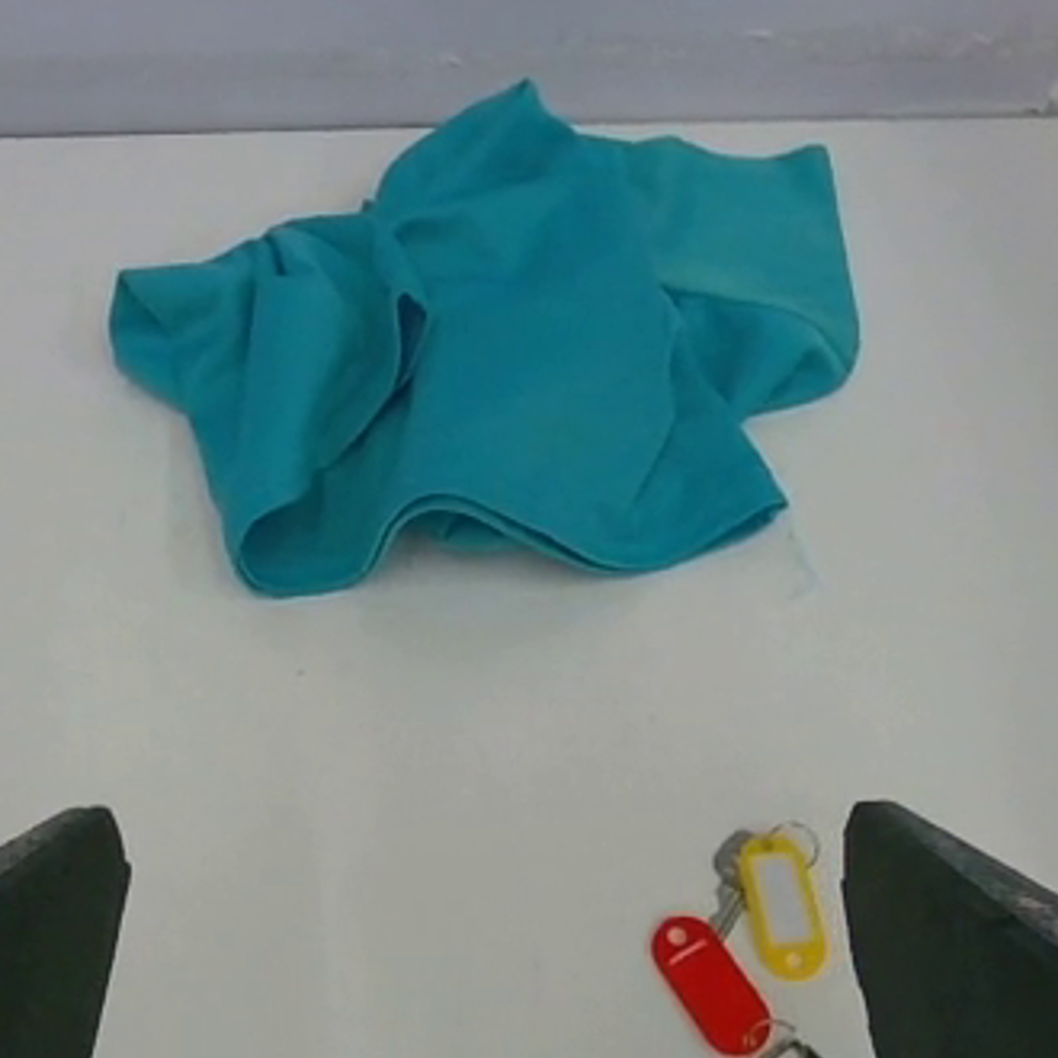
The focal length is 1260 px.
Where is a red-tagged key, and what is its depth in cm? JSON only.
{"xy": [694, 960], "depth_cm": 39.4}
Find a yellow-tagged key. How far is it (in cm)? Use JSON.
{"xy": [780, 896], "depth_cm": 40.8}
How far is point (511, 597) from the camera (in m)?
0.47
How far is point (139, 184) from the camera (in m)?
0.57
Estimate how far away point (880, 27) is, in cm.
60.2
